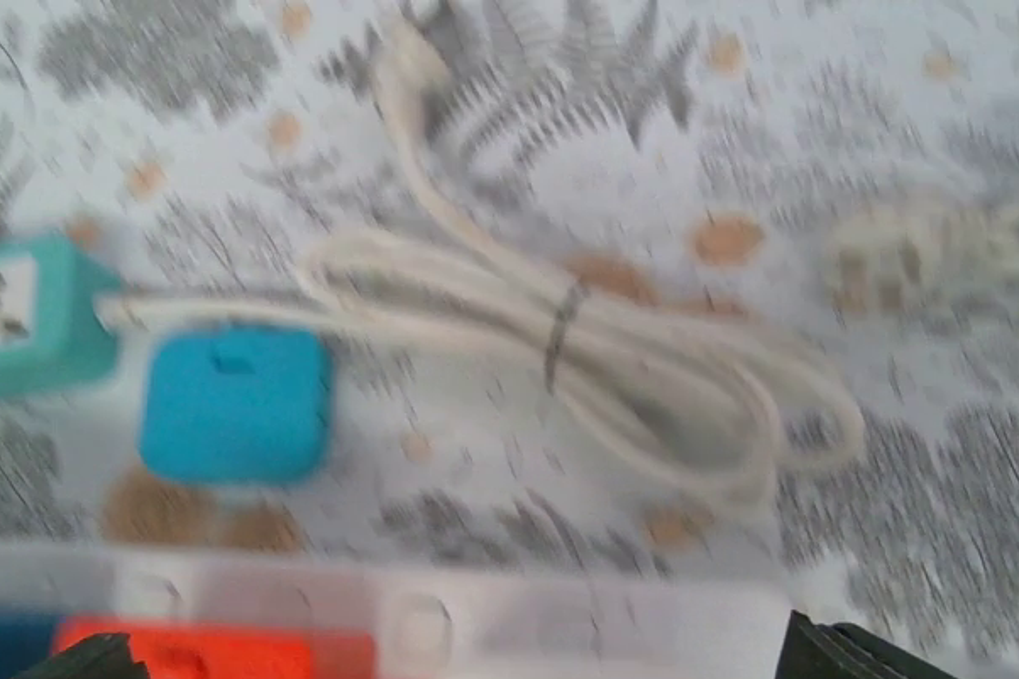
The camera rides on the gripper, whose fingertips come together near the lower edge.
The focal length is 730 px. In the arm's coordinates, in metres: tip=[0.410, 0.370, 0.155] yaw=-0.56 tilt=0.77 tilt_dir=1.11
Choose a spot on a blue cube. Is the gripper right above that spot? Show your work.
Blue cube: at (236, 402)
Going straight down, the gripper lands at: (507, 667)
Error right in the picture ~ -0.097 m
Error up in the picture ~ 0.085 m
Picture right, in the arm's axes = (cos(yaw), sin(yaw)) = (cos(-0.56), sin(-0.56)) = (0.847, -0.531)
Picture up, in the arm's axes = (-sin(yaw), cos(yaw)) = (0.531, 0.847)
Move = error right * picture right + error up * picture up = -0.097 * (0.847, -0.531) + 0.085 * (0.531, 0.847) = (-0.037, 0.124) m
Goal = tip + move = (0.410, 0.370) + (-0.037, 0.124) = (0.373, 0.494) m
Distance to move = sqrt((-0.037)**2 + 0.124**2) = 0.129 m
Lined up (within 0.02 m)? 0.129 >= 0.02, so no
